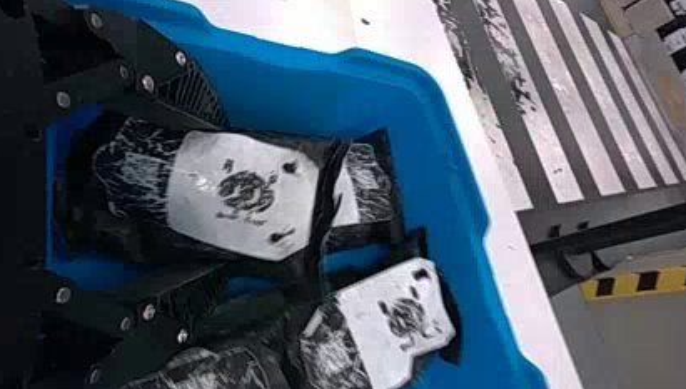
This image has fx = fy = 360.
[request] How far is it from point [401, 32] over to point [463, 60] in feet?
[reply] About 6.0 feet.
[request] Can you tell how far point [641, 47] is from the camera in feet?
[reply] About 15.6 feet.
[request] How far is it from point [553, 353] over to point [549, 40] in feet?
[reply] About 10.7 feet.
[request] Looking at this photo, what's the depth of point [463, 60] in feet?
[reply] About 6.5 feet.
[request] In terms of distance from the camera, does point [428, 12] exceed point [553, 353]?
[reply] Yep.
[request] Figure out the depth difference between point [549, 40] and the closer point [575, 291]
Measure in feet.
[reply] About 3.6 feet.
